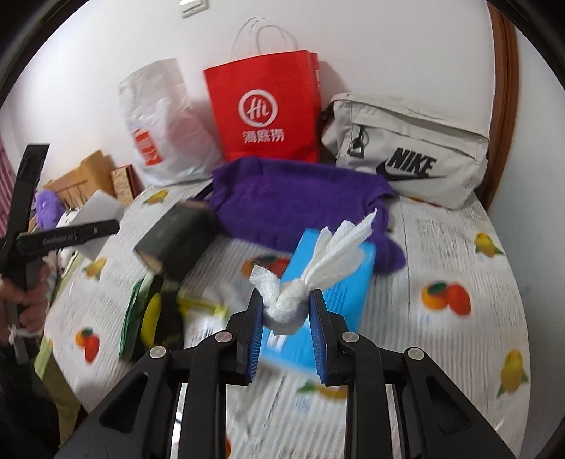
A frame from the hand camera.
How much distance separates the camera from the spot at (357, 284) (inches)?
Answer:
7.7 in
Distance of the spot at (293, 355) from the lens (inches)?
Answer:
6.2 in
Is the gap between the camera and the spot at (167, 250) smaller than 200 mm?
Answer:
no
